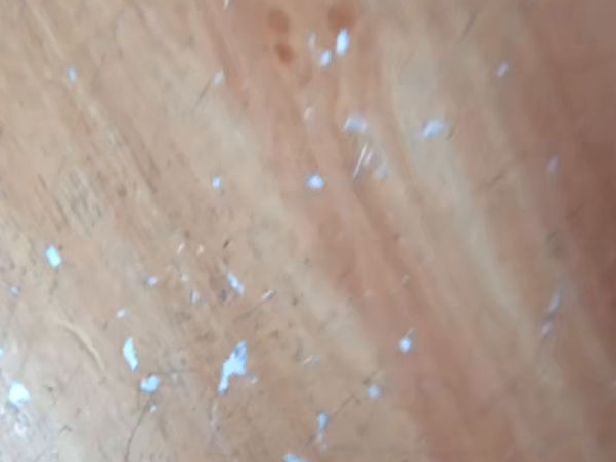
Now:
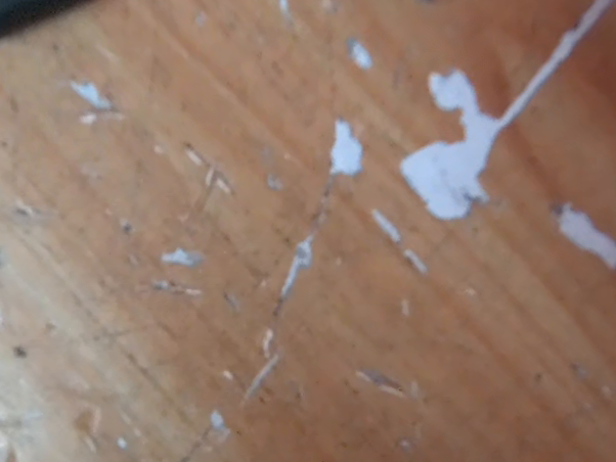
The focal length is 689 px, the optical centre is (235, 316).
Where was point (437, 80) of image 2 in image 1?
out of view
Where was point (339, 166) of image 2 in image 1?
out of view
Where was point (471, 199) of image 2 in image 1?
out of view
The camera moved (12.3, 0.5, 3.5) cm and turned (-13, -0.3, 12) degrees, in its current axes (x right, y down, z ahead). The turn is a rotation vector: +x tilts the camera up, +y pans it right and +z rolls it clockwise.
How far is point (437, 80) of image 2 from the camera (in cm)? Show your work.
Match in image 1: out of view, so can't triangulate
Depth by eye ≈ 8.8 cm
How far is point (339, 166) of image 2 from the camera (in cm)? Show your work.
Match in image 1: out of view, so can't triangulate
Depth by eye ≈ 8.9 cm
